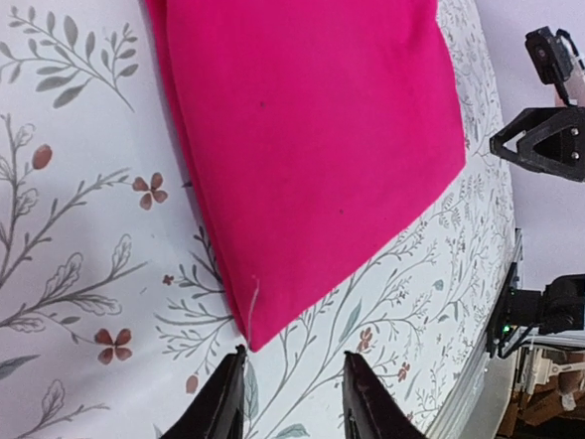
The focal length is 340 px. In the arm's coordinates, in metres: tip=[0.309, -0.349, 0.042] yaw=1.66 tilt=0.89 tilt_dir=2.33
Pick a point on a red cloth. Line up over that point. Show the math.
Red cloth: pixel (308, 75)
Going straight down, the gripper lands at: (219, 332)
Offset right in the image ≈ 0.041 m
Offset up in the image ≈ 0.111 m
Image right, in the arm's axes = (cos(yaw), sin(yaw)) = (cos(1.66), sin(1.66)) = (-0.089, 0.996)
Image up, in the arm's axes = (-sin(yaw), cos(yaw)) = (-0.996, -0.089)
Move = offset right * image right + offset up * image up = 0.041 * (-0.089, 0.996) + 0.111 * (-0.996, -0.089) = (-0.114, 0.031) m
Target = tip + move = (0.309, -0.349) + (-0.114, 0.031) = (0.195, -0.318) m
Distance to move = sqrt((-0.114)^2 + 0.031^2) = 0.118 m
Lined up to begin with (within 0.02 m)? 0.118 >= 0.02, so no
